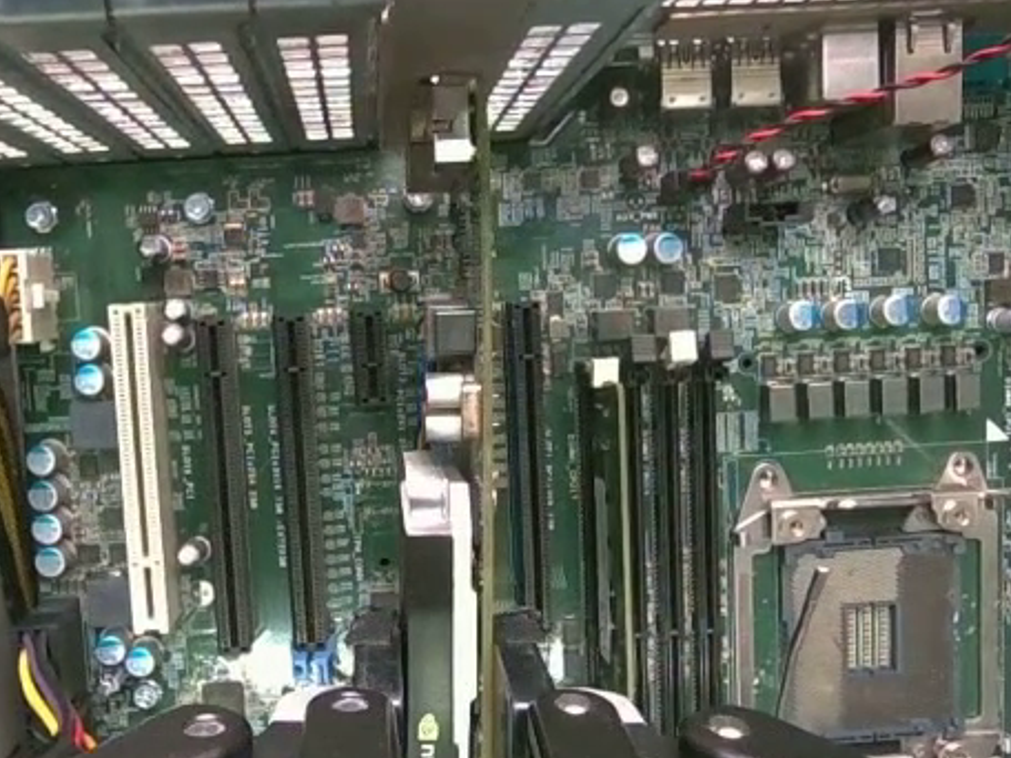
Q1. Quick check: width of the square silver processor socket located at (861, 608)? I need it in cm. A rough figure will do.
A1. 8 centimeters

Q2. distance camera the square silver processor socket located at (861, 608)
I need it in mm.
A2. 244 millimeters

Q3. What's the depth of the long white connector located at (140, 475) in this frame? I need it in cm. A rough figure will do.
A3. 23 centimeters

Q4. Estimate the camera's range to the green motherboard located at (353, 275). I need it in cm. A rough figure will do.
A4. 24 centimeters

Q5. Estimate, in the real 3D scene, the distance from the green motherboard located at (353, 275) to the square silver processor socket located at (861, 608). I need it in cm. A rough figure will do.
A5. 17 centimeters

